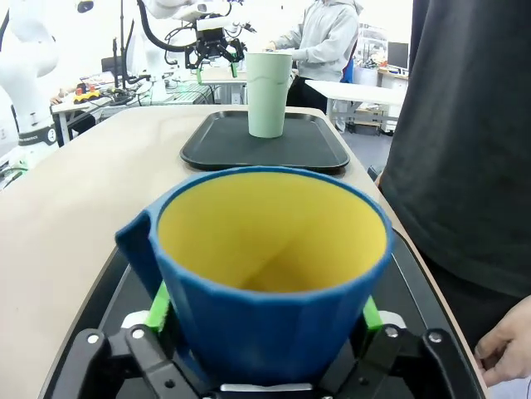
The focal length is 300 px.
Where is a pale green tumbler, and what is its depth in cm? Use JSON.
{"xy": [268, 68], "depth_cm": 48.7}
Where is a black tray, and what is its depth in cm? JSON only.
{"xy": [221, 143], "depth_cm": 52.6}
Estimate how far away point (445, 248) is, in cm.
27.2
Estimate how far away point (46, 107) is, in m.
0.628
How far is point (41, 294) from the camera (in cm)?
20.5
